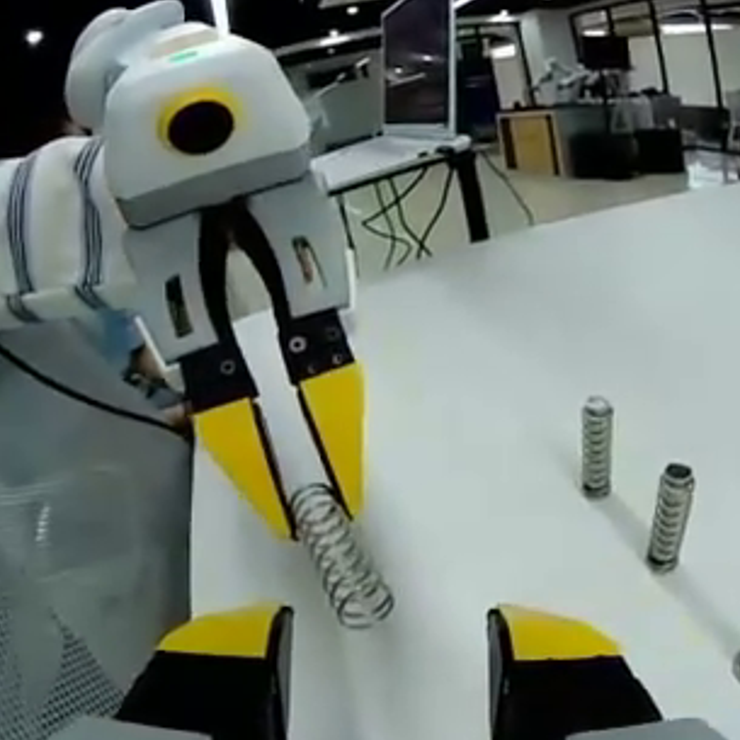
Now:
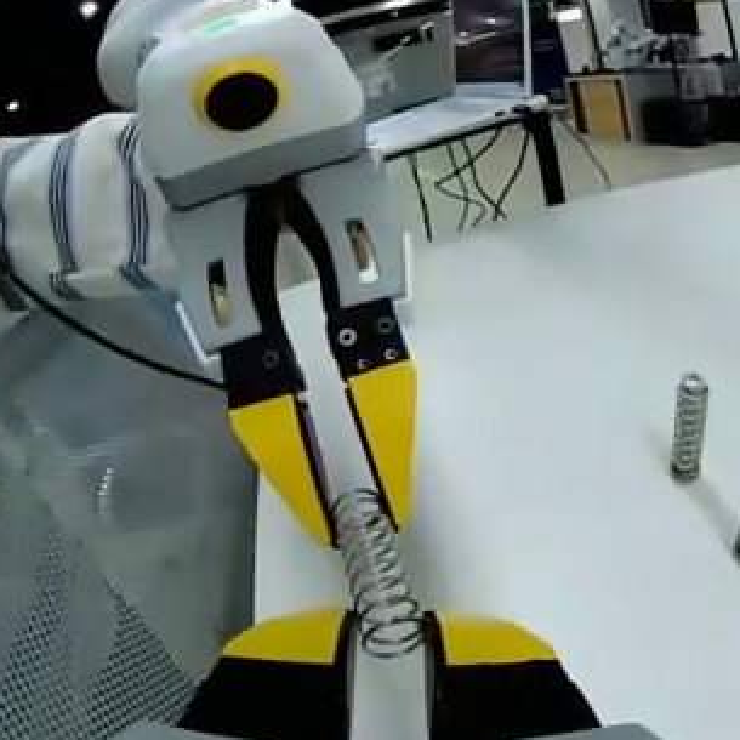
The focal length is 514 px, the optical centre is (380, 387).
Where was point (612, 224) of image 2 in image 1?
[537, 256]
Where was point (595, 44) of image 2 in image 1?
[527, 80]
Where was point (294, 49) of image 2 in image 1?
moved
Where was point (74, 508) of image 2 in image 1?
[14, 537]
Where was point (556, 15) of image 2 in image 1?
[490, 52]
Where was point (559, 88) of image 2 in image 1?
[489, 125]
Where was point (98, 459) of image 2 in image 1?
[36, 496]
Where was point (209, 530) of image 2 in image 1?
[146, 559]
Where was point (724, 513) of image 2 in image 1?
[635, 524]
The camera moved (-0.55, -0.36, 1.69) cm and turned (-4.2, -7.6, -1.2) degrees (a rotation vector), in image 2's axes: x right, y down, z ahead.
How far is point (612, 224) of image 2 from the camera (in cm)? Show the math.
Same point in image 1: (537, 256)
Lens distortion: too large to triangulate
Depth by eye ≈ 53.4 cm
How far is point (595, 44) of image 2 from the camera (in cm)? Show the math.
Same point in image 1: (527, 80)
Lens distortion: too large to triangulate
Depth by eye ≈ 453.6 cm
